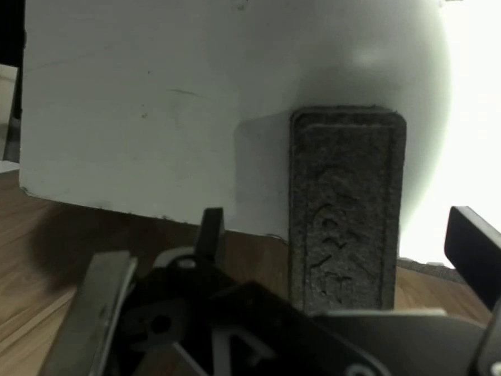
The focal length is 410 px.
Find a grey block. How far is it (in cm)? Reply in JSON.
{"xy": [346, 155], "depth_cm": 18.5}
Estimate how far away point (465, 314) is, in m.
1.015
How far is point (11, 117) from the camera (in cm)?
128.3
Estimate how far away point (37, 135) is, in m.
0.232
